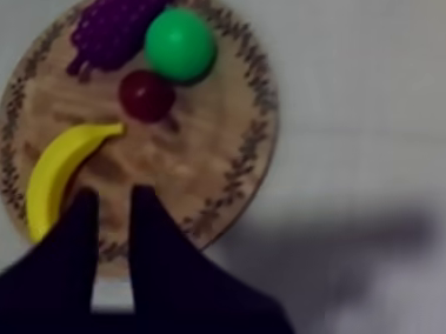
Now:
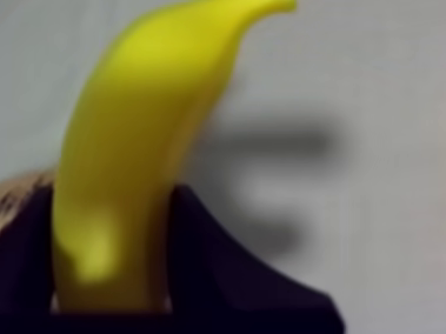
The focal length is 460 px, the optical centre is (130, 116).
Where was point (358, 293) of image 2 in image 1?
[370, 69]
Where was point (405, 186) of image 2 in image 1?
out of view
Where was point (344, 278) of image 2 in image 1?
[357, 56]
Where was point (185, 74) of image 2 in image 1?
out of view
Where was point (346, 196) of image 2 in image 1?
out of view
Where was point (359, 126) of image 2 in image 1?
out of view
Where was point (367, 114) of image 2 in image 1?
out of view
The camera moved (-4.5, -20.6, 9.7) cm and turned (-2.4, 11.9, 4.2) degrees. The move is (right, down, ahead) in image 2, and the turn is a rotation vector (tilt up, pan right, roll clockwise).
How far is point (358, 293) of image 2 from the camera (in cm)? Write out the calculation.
Match in image 1: (370, 69)
Lens distortion: too large to triangulate
Depth ~ 30.0 cm
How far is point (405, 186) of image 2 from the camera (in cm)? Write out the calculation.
Match in image 1: out of view, so can't triangulate
Depth ~ 31.1 cm
